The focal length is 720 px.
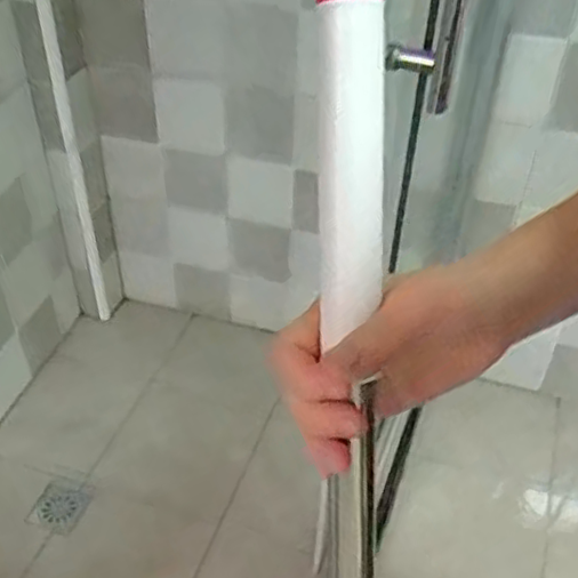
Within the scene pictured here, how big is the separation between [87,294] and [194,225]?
1.756 feet

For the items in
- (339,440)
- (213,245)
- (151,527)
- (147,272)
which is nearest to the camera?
(339,440)

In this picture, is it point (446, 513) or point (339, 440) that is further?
point (446, 513)

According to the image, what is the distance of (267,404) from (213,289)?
0.365m

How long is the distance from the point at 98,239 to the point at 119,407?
457mm

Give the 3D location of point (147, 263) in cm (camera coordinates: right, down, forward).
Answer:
(-41.4, -6.6, 209.6)

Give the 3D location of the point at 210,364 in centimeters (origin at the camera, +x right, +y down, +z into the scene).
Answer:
(-21.2, 20.7, 189.4)

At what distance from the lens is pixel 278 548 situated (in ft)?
4.772

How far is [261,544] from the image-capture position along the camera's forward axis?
4.812 ft

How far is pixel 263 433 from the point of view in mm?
1711

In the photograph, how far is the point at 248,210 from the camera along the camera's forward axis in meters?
1.756

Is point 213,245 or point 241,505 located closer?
point 241,505

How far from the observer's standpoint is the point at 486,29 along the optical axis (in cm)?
134.7

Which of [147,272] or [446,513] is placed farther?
[147,272]

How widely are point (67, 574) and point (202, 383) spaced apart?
2.031ft

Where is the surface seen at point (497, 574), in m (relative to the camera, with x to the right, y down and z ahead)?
(0.412, 0.569, 1.393)

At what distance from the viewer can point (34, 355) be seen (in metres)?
1.856

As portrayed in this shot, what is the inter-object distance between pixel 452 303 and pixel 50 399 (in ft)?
5.569

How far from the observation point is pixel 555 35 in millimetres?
1386

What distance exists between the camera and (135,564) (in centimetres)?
141.1

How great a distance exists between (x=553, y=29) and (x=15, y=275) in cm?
128.5

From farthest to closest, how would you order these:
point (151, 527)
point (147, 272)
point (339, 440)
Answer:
point (147, 272) → point (151, 527) → point (339, 440)

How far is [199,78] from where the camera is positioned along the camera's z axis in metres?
1.627
